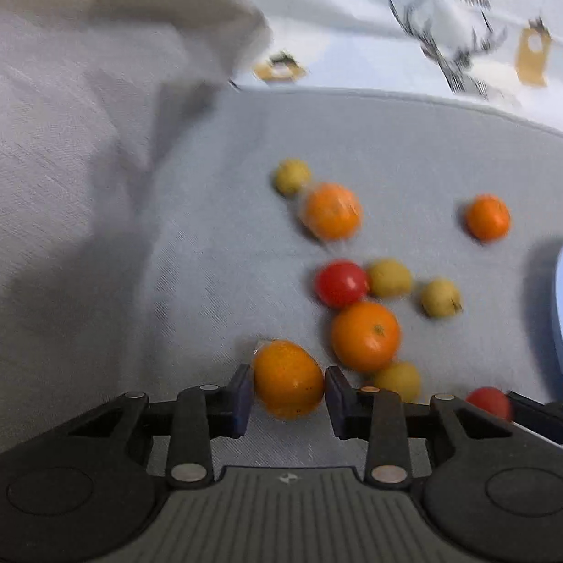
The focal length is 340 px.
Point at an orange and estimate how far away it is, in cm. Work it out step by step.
Position in the image: (365, 333)
Opposite edges: (350, 306), (381, 368)
Apparent span = sqrt((381 - 350)^2 + (368 - 306)^2) = 69 px
True span: about 4.0 cm
Distance = focal length * true span / apparent span = 340 * 4.0 / 69 = 19.7 cm
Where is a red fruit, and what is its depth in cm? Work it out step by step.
Position in the image: (342, 283)
Opposite edges: (317, 295), (365, 271)
Apparent span = sqrt((365 - 317)^2 + (295 - 271)^2) = 54 px
True span: about 3.2 cm
Distance = focal length * true span / apparent span = 340 * 3.2 / 54 = 20.1 cm
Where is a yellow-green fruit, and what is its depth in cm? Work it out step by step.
Position in the image: (390, 279)
Opposite edges: (387, 258), (393, 296)
Apparent span = sqrt((393 - 387)^2 + (296 - 258)^2) = 38 px
True span: about 2.5 cm
Distance = focal length * true span / apparent span = 340 * 2.5 / 38 = 22.4 cm
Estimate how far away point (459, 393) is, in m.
0.198
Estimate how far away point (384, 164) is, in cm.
27.7
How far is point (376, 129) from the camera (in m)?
0.298
